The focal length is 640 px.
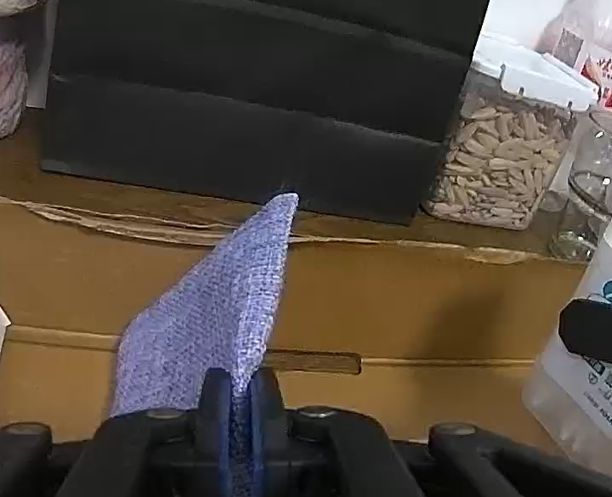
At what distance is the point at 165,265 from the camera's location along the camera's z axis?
0.807 ft

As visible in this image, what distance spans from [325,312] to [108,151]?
18.8cm

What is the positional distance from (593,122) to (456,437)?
0.42m

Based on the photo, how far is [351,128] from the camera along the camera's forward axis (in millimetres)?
400

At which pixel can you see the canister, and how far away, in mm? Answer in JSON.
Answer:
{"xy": [589, 392], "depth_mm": 213}

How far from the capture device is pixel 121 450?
0.09 metres

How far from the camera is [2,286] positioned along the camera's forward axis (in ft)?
0.77

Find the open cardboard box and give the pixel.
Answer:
(161, 271)

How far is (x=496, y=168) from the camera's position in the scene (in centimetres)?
44.1

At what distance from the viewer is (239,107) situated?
15.06 inches

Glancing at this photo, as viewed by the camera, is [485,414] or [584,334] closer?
[584,334]

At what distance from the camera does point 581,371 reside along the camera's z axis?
217 mm

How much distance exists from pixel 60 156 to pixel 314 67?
169mm

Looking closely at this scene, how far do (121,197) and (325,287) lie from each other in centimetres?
17.2

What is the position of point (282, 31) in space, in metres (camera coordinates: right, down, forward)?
(-0.012, -0.129, 0.362)

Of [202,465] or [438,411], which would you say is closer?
[202,465]

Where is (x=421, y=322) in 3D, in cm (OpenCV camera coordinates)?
(5.5, 3.5, 29.9)

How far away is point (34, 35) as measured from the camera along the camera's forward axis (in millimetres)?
389

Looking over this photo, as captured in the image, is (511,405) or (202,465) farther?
(511,405)
